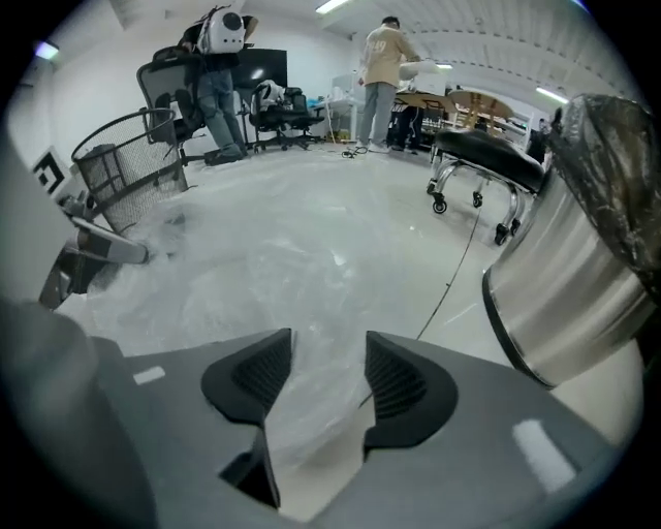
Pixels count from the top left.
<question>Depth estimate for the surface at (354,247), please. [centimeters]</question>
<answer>I'd say 27.0 cm.</answer>
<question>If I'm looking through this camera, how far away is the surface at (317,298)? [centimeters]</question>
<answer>It's roughly 19.6 cm from the lens.</answer>
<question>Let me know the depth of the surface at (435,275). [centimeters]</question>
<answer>The camera is 22.5 cm from the surface at (435,275).</answer>
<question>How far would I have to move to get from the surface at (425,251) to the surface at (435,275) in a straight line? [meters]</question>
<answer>Approximately 0.059 m.</answer>
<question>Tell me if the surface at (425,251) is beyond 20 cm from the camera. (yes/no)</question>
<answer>Yes.</answer>
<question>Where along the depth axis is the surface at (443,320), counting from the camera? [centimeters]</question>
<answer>The depth is 16.8 cm.</answer>
